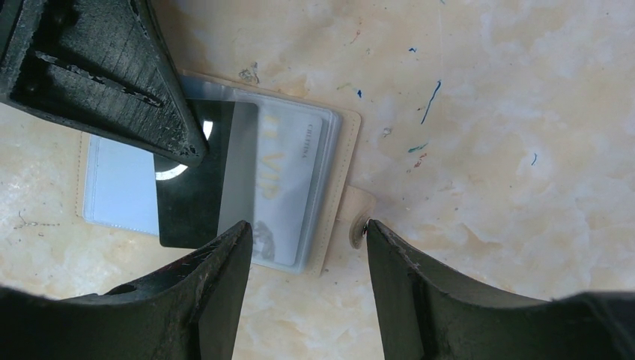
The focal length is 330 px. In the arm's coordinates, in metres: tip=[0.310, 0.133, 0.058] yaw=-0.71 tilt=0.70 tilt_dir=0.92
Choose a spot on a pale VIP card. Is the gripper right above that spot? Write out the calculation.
Pale VIP card: at (290, 130)
Where the gripper would land: (313, 210)
Offset right in the picture ~ -0.012 m
Offset up in the picture ~ 0.043 m
Picture right, in the arm's axes = (cos(yaw), sin(yaw)) = (cos(-0.71), sin(-0.71)) = (0.758, -0.652)
Picture up, in the arm's axes = (-sin(yaw), cos(yaw)) = (0.652, 0.758)
Move = offset right * picture right + offset up * picture up = -0.012 * (0.758, -0.652) + 0.043 * (0.652, 0.758) = (0.019, 0.040) m
New position = tip + move = (0.310, 0.133) + (0.019, 0.040) = (0.329, 0.173) m
Length of the move = sqrt(0.019**2 + 0.040**2) = 0.044 m
Lined up (within 0.02 m)? 0.044 >= 0.02, so no
